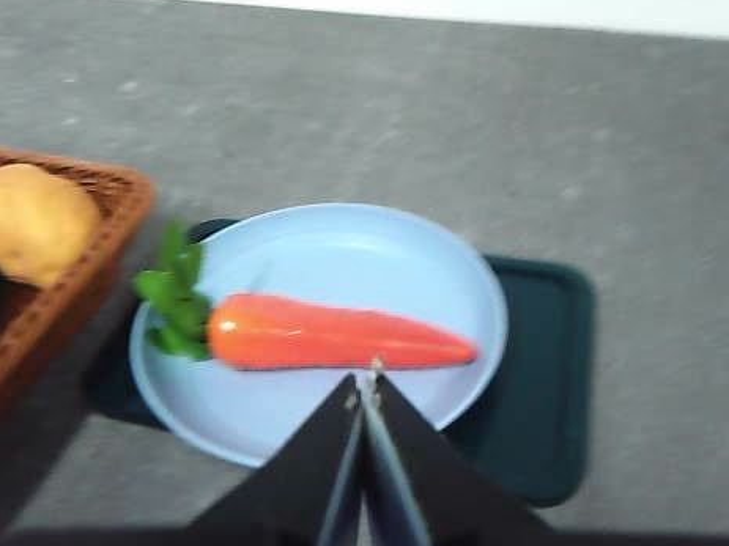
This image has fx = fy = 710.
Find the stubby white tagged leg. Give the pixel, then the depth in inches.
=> Not in view.
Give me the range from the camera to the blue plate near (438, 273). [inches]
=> About 16.6 inches.
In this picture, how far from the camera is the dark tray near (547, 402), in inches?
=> About 14.5 inches.
